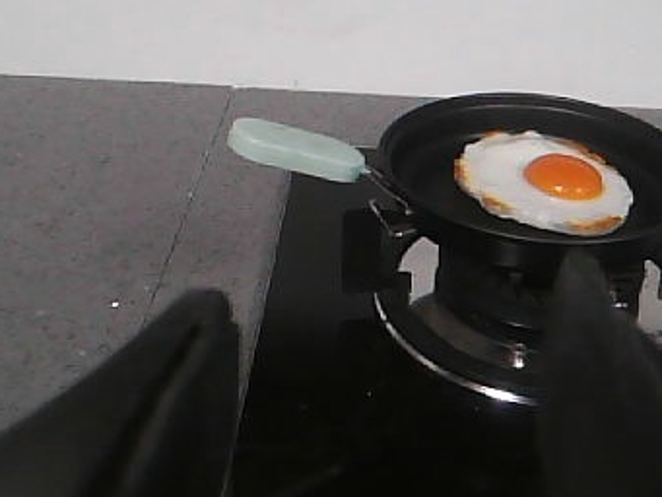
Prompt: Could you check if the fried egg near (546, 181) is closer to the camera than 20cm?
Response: no

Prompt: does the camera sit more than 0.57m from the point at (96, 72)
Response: yes

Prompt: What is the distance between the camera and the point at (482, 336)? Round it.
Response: Approximately 48cm.

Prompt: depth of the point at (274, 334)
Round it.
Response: Roughly 50cm.

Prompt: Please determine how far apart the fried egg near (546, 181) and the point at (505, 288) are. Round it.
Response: Roughly 6cm in a straight line.

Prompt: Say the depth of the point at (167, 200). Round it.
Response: That's 61cm.

